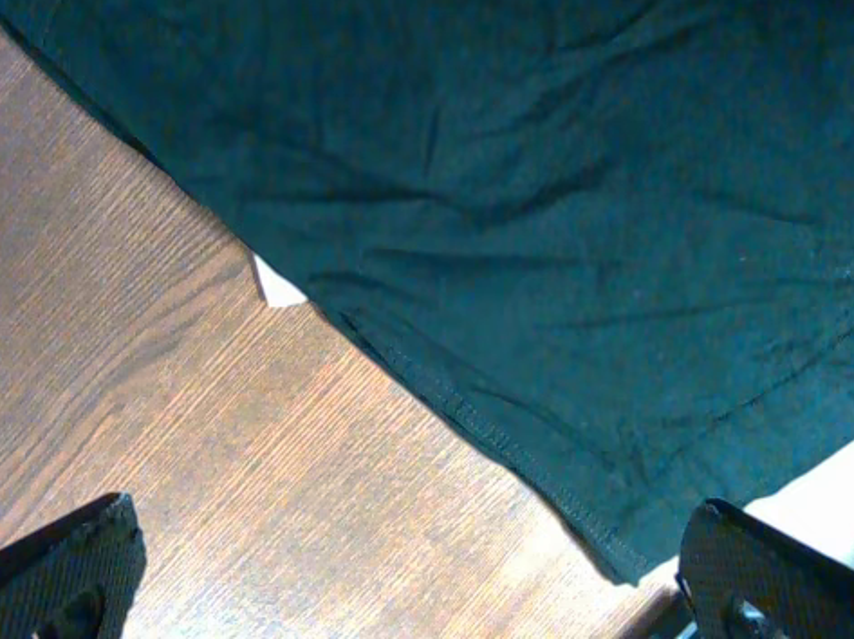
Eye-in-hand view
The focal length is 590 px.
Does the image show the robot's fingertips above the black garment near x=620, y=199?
No.
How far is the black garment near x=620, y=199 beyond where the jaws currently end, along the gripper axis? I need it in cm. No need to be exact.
Approx. 23 centimeters.
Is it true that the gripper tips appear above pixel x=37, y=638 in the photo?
Yes.
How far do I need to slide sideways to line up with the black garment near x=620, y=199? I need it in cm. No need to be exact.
Right 11 centimeters.
